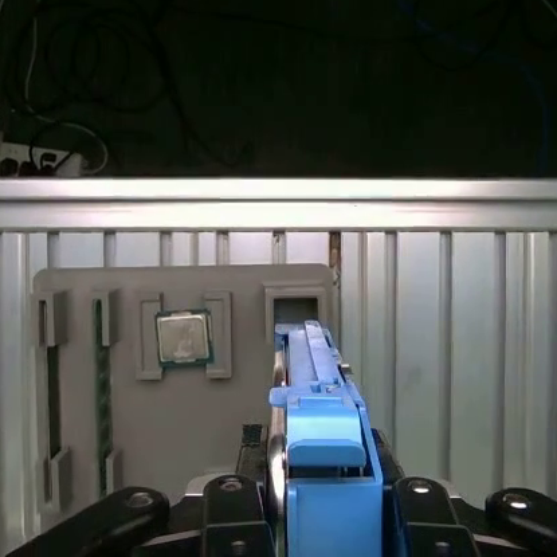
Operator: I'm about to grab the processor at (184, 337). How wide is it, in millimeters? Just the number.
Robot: 37
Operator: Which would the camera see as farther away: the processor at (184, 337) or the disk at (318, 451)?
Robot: processor
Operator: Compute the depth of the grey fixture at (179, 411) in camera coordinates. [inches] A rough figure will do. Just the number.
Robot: 15
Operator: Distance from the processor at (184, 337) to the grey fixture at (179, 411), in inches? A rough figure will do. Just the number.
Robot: 2
